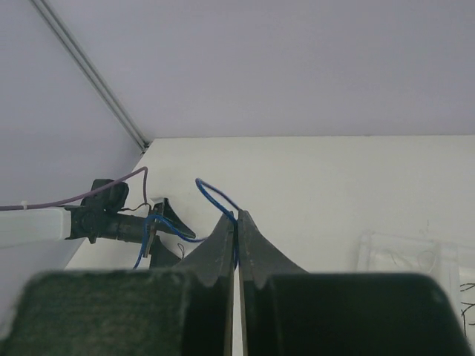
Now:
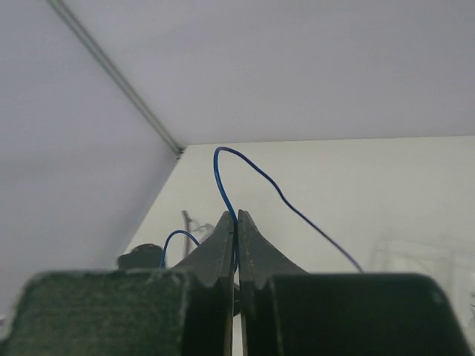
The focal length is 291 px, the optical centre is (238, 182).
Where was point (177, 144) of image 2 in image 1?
[142, 138]
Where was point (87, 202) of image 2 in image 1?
[35, 195]
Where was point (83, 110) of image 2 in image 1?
[35, 88]
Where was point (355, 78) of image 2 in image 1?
[335, 69]
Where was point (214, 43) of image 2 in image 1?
[190, 23]
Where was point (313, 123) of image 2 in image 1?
[290, 117]
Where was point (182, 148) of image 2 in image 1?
[147, 142]
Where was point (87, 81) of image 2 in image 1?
[42, 57]
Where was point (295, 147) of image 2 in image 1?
[270, 142]
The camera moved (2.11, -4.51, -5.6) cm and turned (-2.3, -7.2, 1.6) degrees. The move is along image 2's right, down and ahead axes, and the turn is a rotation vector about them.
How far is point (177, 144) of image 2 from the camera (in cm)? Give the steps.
Match in image 1: (142, 138)
Lens distortion: small
With the camera's turn undone = (142, 138) rotated by (2.3, 7.2, -1.6) degrees = (179, 130)
Shift in y = 130 - 144 = -14 px
Pixels from centre = 130 - 182 = -52 px
Depth = (focal length * move down - pixels from centre * move ahead) / shift = (291 * (-4.51) - (-52) * (-5.6)) / (-14) = (-1312.41 - 291.2) / (-14) = -1603.61 / (-14) = 114.5 cm
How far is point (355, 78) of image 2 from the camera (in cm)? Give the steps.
Match in image 1: (335, 69)
Lens distortion: small
With the camera's turn undone = (335, 69) rotated by (2.3, 7.2, -1.6) degrees = (376, 46)
Shift in y = 46 - 78 = -32 px
Pixels from centre = 46 - 182 = -136 px
Depth = (focal length * move down - pixels from centre * move ahead) / shift = (291 * (-4.51) - (-136) * (-5.6)) / (-32) = (-1312.41 - 761.6) / (-32) = -2074.01 / (-32) = 64.8 cm
